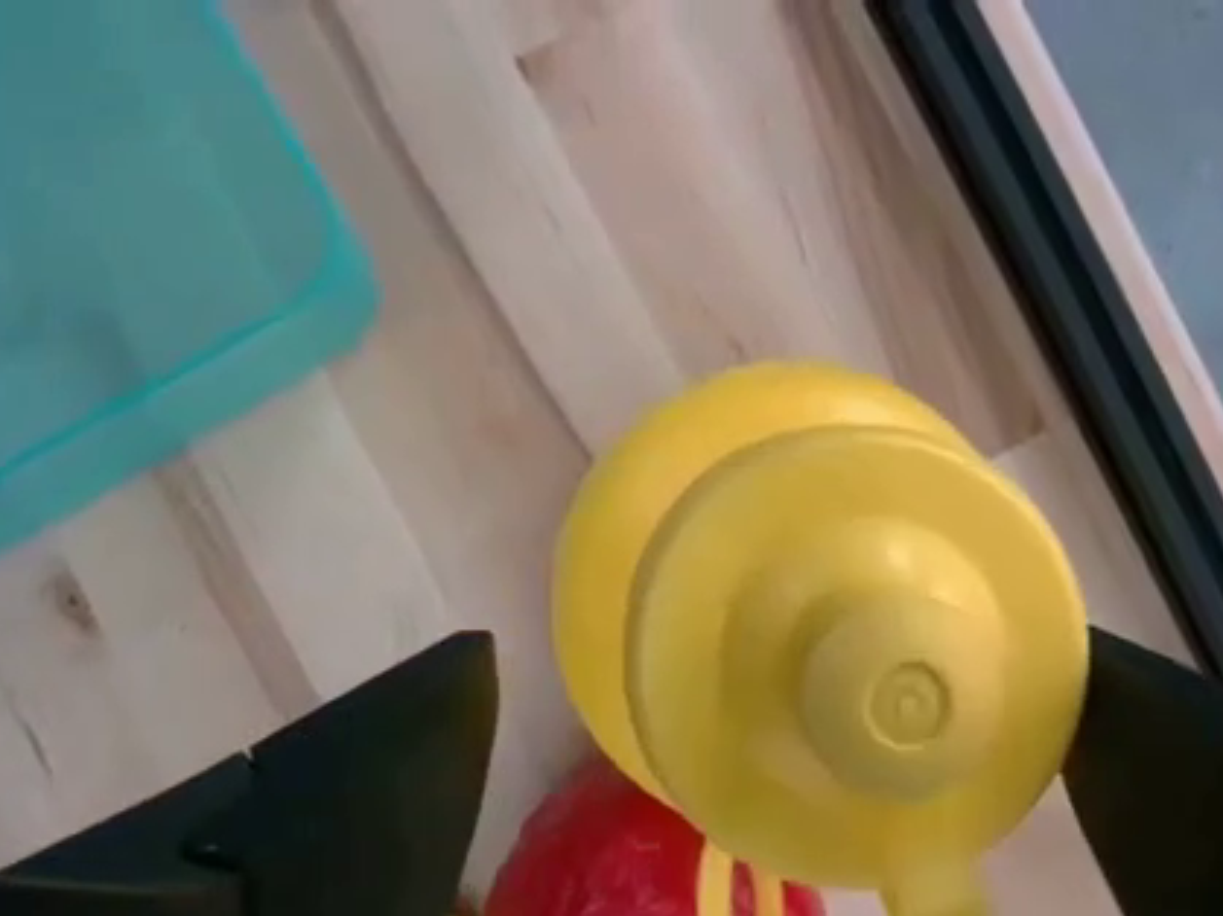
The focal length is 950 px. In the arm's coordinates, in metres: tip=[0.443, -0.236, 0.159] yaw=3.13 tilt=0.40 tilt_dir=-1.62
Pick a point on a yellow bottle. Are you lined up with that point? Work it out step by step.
Yellow bottle: at (818, 602)
Going straight down, the gripper lands at: (793, 680)
Offset right in the picture ~ 0.000 m
Offset up in the picture ~ 0.011 m
Picture right, in the arm's axes = (cos(yaw), sin(yaw)) = (cos(3.13), sin(3.13)) = (-1.000, 0.012)
Picture up, in the arm's axes = (-sin(yaw), cos(yaw)) = (-0.012, -1.000)
Move = offset right * picture right + offset up * picture up = 0.000 * (-1.000, 0.012) + 0.011 * (-0.012, -1.000) = (0.000, -0.011) m
New position = tip + move = (0.443, -0.236) + (0.000, -0.011) = (0.443, -0.247) m
Length of the move = sqrt(0.000**2 + (-0.011)**2) = 0.011 m
Lined up (within 0.02 m)? 0.011 < 0.02, so yes
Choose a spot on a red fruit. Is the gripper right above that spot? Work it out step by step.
Red fruit: at (593, 888)
Going straight down, the gripper lands at: (793, 680)
Offset right in the picture ~ -0.032 m
Offset up in the picture ~ -0.056 m
Picture right, in the arm's axes = (cos(yaw), sin(yaw)) = (cos(3.13), sin(3.13)) = (-1.000, 0.012)
Picture up, in the arm's axes = (-sin(yaw), cos(yaw)) = (-0.012, -1.000)
Move = offset right * picture right + offset up * picture up = -0.032 * (-1.000, 0.012) + (-0.056) * (-0.012, -1.000) = (0.033, 0.056) m
New position = tip + move = (0.443, -0.236) + (0.033, 0.056) = (0.476, -0.180) m
Length of the move = sqrt(0.033**2 + 0.056**2) = 0.065 m
Lined up (within 0.02 m)? 0.065 >= 0.02, so no
